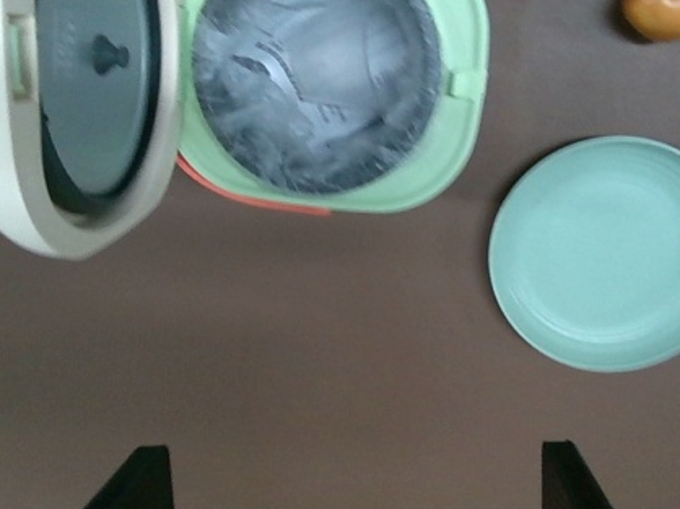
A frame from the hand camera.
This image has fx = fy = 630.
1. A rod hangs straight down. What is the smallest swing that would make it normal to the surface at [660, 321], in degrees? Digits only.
20
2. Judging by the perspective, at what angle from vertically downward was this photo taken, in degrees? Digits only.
20
